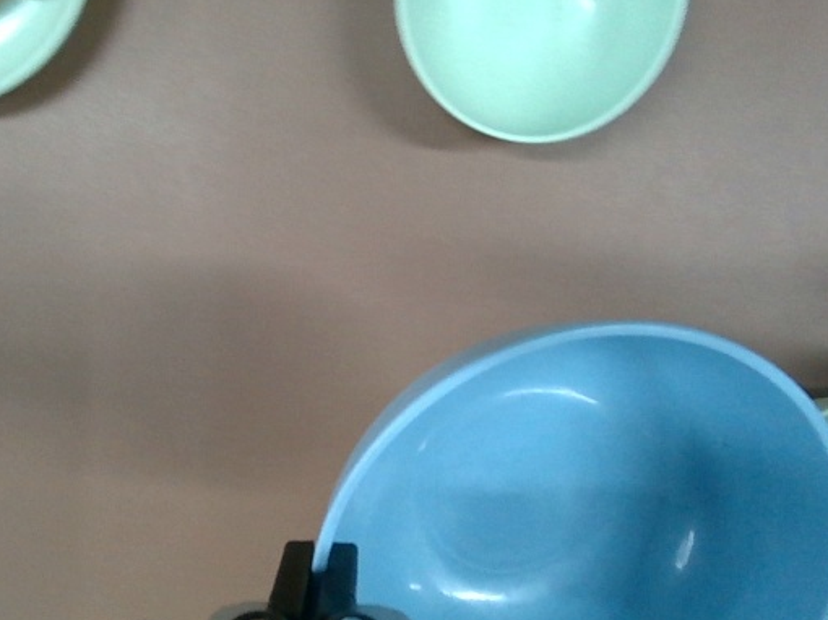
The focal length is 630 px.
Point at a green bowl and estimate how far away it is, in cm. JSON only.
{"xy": [536, 55], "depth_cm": 33.6}
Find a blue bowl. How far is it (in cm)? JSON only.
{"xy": [616, 499], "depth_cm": 19.4}
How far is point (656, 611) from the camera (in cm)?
19.1
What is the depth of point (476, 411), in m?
0.18
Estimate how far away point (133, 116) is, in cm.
35.5
